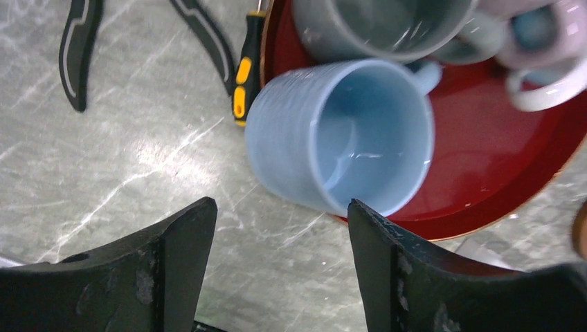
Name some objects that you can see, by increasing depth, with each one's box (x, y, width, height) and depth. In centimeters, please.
- gray mug: [292, 0, 214, 64], 16.2 cm
- pink mug: [496, 0, 91, 69], 18.0 cm
- white mug: [505, 55, 82, 57], 18.7 cm
- black handled pliers: [59, 0, 176, 112], 21.2 cm
- yellow black screwdriver: [233, 0, 33, 127], 22.3 cm
- light blue mug: [245, 59, 197, 157], 24.9 cm
- red round tray: [261, 0, 326, 240], 28.8 cm

